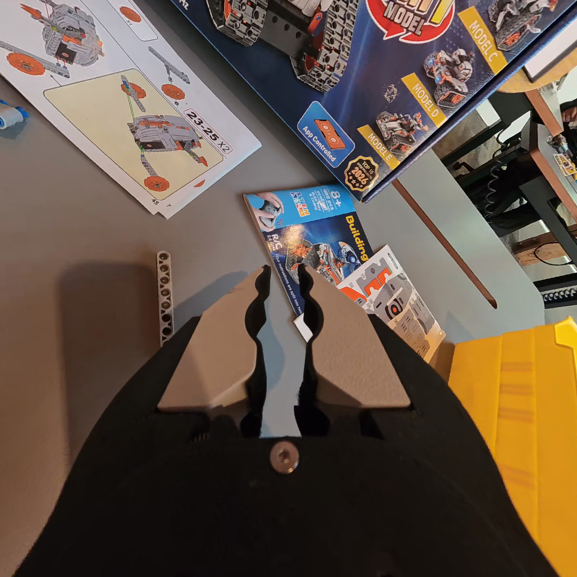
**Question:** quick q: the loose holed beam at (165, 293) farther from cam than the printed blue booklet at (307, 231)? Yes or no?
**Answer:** no

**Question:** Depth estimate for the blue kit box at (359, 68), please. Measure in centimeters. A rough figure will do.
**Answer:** 19

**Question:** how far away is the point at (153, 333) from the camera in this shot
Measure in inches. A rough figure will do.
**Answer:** 6

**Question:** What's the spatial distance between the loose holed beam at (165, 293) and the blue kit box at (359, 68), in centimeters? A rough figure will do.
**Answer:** 22

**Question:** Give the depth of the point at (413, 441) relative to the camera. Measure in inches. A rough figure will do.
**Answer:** 2

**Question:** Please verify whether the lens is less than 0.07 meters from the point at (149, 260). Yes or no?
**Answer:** no

